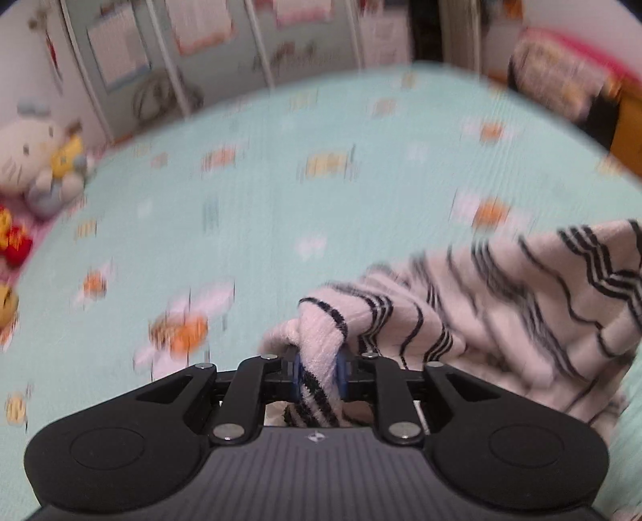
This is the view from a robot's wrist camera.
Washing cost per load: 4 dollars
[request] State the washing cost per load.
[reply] The washing cost is 4 dollars per load.
[request] Does the spot at pixel x=122, y=263 appear closer to the camera than the spot at pixel x=132, y=314 in this picture?
[reply] no
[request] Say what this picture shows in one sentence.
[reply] A black gripper grasps a striped, light-coloured cloth above a bed with a patterned mint-green sheet.
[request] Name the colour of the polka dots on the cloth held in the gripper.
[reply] It has dark stripes, not polka dots.
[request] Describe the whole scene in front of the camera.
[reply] A black gripper is holding a pale pinkish cloth with dark stripes over a bed covered in a mint-green sheet with small printed figures. Plush toys sit along the left edge of the bed. Behind it are a grey panelled surface with papers on it and other blurry household items.
